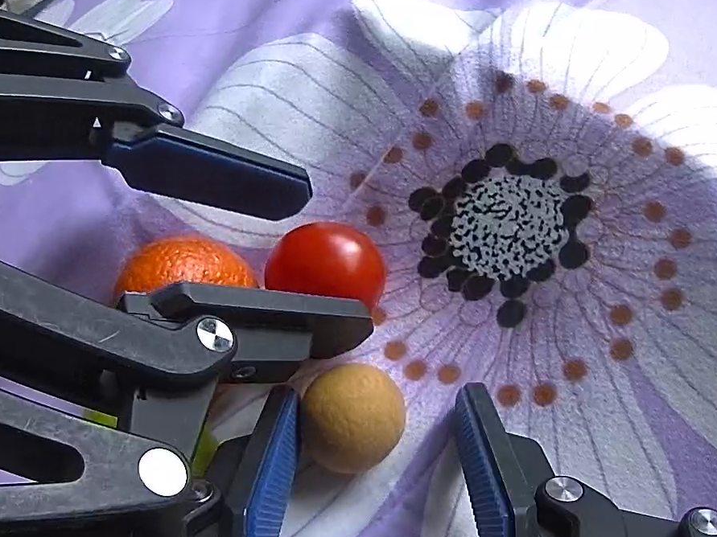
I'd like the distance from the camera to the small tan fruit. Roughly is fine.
11 cm
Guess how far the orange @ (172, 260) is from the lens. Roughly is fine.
11 cm
